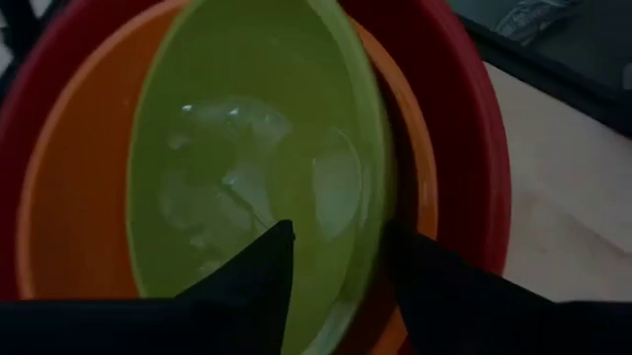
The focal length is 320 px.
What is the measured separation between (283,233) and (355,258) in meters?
0.026

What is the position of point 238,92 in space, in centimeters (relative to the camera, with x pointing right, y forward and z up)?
(-4.3, 17.3, 4.8)

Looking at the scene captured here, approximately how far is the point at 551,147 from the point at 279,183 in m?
0.173

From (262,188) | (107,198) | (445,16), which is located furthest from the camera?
(107,198)

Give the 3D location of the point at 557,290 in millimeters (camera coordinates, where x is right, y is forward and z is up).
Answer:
(142, 189, -65)

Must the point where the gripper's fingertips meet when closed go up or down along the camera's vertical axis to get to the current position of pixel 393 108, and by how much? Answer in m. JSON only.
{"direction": "up", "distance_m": 0.048}

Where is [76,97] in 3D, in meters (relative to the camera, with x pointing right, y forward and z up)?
(-0.141, 0.184, 0.049)

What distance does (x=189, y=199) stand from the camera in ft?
0.599

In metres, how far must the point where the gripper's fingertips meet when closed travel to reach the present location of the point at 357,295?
0.020

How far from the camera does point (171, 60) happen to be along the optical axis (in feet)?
0.537

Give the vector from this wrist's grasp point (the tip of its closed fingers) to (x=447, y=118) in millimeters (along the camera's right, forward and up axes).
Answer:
(42, 18, 44)

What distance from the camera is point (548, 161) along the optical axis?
0.657 feet

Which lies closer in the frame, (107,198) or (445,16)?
(445,16)

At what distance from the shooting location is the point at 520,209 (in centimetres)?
20.1

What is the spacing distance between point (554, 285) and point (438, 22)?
170mm

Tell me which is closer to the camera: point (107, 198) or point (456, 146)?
point (456, 146)

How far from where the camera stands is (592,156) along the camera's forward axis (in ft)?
0.636

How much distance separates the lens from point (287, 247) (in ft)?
0.284

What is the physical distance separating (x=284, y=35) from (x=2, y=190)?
178mm

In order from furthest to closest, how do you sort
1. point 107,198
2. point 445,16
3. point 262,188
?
point 107,198, point 262,188, point 445,16

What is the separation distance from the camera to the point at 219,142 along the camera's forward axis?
181 mm

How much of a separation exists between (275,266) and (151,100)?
14.4 centimetres

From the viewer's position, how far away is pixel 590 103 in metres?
0.197

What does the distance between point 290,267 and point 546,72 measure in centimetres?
21.8

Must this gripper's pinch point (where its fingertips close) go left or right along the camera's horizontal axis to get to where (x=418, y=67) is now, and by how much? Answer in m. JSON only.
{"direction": "right", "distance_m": 0.032}

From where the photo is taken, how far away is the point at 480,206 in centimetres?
11.6

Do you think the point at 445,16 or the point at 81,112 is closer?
the point at 445,16
